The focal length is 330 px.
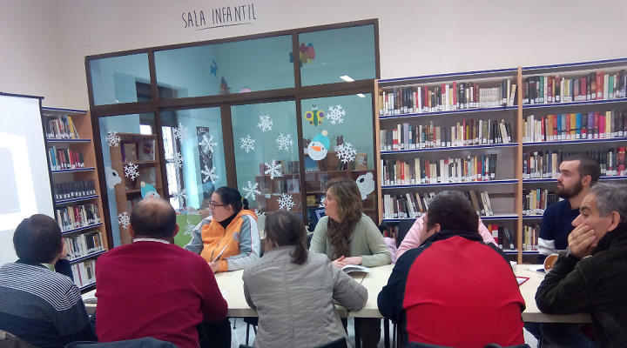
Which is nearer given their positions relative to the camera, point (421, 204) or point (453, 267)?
point (453, 267)

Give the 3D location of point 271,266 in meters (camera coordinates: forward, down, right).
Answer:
(1.44, 0.40, -0.18)

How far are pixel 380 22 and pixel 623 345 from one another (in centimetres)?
318

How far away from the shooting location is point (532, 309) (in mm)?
1499

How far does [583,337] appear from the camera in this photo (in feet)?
5.07

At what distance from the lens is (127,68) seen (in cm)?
412

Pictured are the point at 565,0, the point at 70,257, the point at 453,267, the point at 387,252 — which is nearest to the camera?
the point at 453,267

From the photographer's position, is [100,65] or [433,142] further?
[100,65]

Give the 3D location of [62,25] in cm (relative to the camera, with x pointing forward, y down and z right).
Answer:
(418, -188, -318)

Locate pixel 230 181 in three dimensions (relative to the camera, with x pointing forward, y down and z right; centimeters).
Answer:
(405, 9, -102)

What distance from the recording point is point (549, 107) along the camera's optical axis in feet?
10.4

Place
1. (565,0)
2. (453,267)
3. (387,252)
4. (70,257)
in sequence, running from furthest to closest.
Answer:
1. (70,257)
2. (565,0)
3. (387,252)
4. (453,267)

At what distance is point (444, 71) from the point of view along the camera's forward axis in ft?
11.1

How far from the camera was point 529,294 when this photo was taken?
64.2 inches

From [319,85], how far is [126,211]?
3017 mm

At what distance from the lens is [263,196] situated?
4012 millimetres

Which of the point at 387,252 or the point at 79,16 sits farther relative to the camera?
the point at 79,16

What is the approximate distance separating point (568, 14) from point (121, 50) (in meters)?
4.85

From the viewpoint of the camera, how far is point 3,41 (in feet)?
11.7

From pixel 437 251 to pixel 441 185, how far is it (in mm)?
2163

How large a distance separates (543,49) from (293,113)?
2583mm

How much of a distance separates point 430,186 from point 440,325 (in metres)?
2.31

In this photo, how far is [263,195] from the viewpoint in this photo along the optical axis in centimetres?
401
